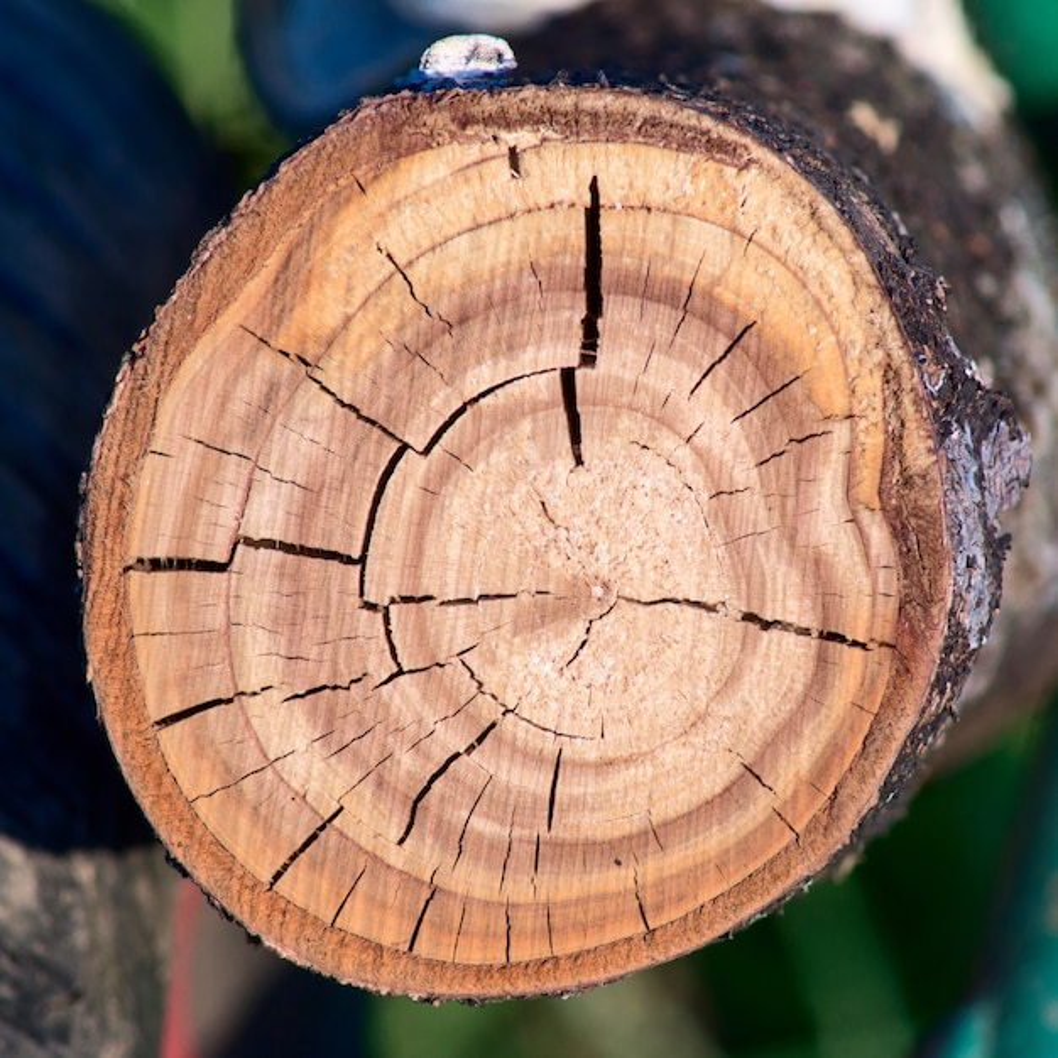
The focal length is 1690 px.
width of the tree log at (536, 538) in scene = 5.5 in
camera-to-tree log at (536, 538) distance = 9.8 in
